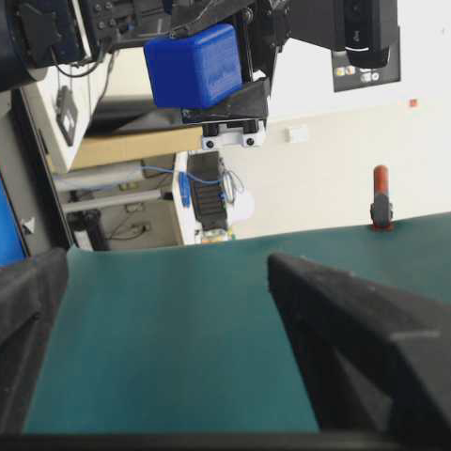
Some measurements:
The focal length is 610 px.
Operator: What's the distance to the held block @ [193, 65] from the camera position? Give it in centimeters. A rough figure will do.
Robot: 32 centimeters
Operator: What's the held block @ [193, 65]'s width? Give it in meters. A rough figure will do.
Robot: 0.05 meters
